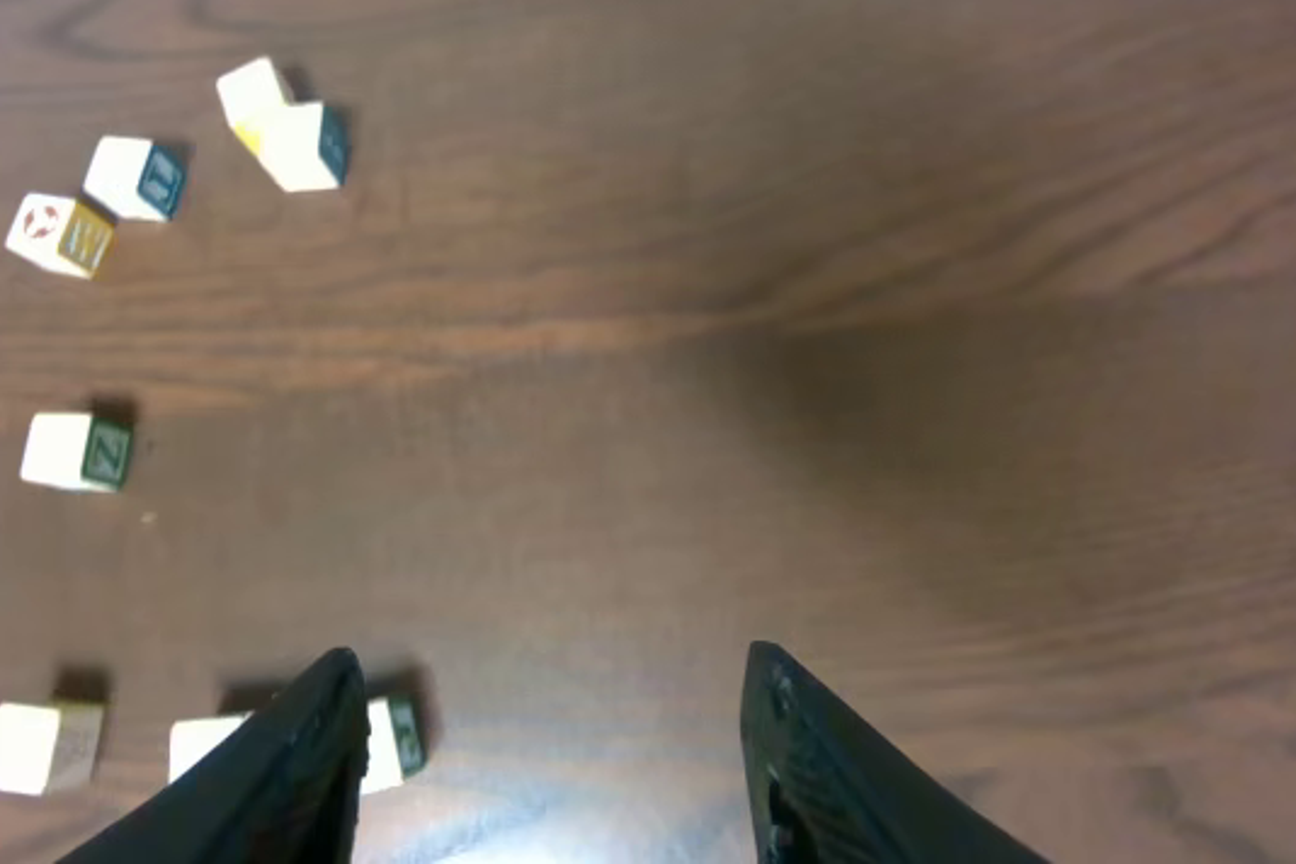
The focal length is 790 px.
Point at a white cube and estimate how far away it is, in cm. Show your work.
Position in the image: (42, 751)
Edges: (41, 707), (41, 794)
Size in the image = 794 - 707 = 87 px
Physical size ~ 3.4 cm
Distance = focal length * physical size / size in the image = 790 * 3.4 / 87 = 30.9 cm
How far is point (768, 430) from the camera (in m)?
0.33
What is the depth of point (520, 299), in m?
0.37
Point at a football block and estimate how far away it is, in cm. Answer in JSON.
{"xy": [188, 734], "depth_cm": 31.1}
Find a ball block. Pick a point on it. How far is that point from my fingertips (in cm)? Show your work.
Where the fingertips would meet: at (537, 713), depth ~ 9.5 cm
Ball block: at (57, 236), depth ~ 38.6 cm
Ahead = object depth - fingertip depth = 38.6 - 9.5 = 29.1 cm
Right of the fingertips ~ -23.8 cm
Down from the fingertips ~ -12.7 cm
Distance = sqrt(ahead**2 + right**2 + down**2) = sqrt(29.1**2 + (-23.8)**2 + (-12.7)**2) = 39.7 cm
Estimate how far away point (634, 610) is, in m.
0.32
